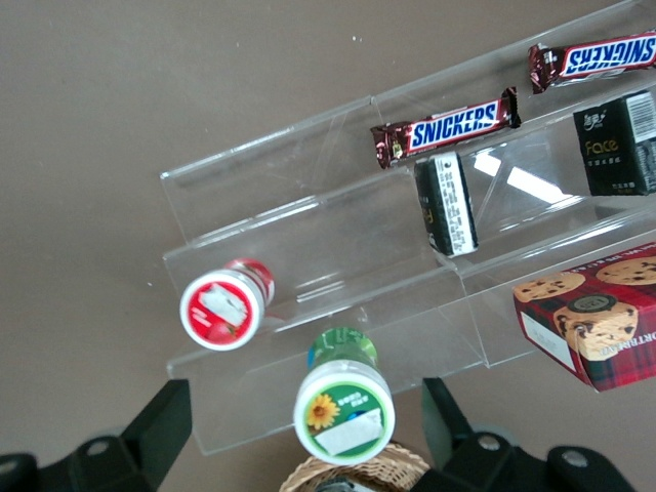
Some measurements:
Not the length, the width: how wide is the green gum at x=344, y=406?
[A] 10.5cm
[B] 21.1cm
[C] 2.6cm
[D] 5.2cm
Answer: [D]
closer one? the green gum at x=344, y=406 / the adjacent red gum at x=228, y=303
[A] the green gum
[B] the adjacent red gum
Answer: [A]
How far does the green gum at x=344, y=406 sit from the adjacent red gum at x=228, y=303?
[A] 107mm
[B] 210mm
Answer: [A]
